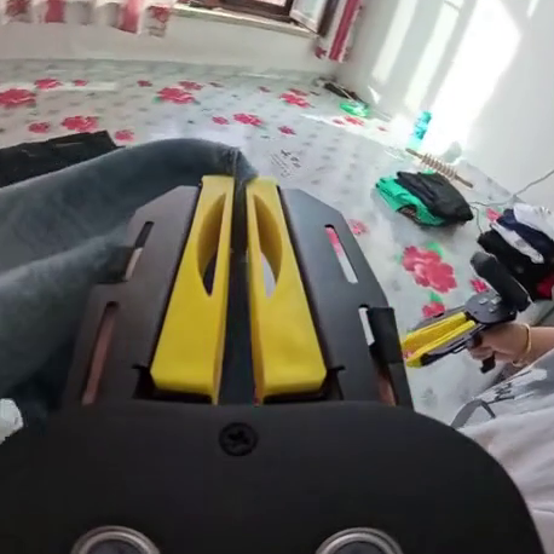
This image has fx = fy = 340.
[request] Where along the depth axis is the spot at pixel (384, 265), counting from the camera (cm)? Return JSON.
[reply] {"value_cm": 100.3}
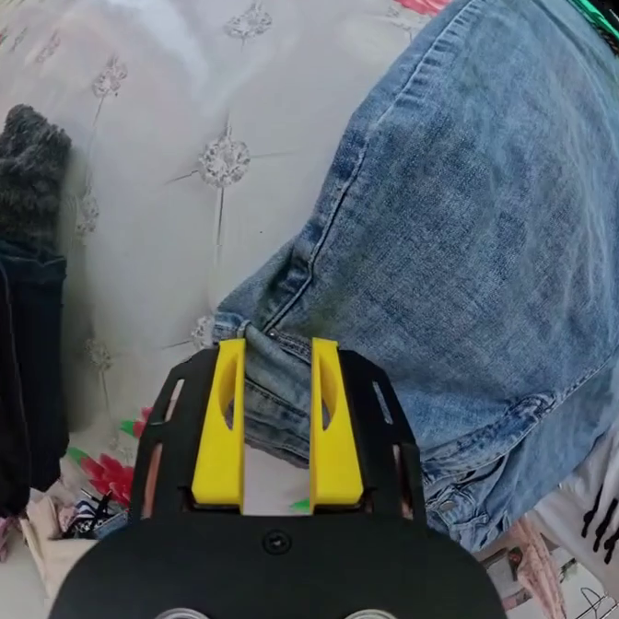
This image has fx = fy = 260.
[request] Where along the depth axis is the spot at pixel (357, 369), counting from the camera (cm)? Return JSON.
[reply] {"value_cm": 10.2}
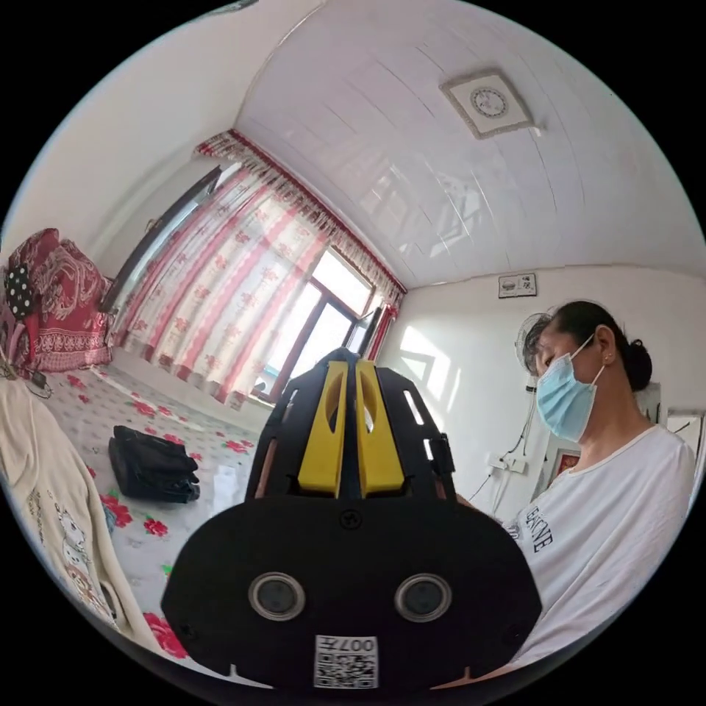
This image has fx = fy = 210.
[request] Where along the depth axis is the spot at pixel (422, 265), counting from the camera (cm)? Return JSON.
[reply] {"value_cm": 248.2}
